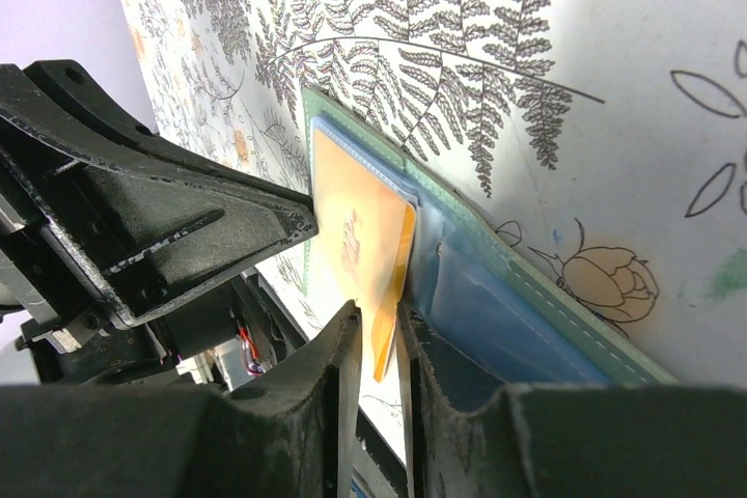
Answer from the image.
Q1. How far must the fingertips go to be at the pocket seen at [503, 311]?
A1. I estimate 5.3 cm.

